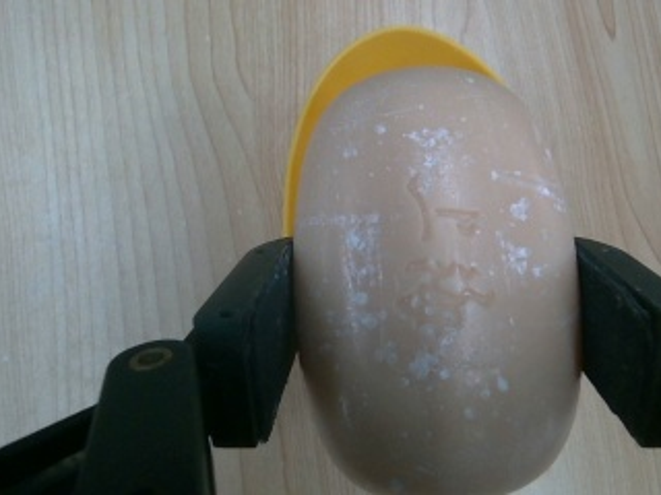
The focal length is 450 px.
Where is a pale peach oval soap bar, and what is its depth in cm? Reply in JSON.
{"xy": [436, 291], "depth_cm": 6.7}
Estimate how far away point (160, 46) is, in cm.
17.6
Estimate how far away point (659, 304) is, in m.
0.068
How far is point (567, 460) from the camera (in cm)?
16.7
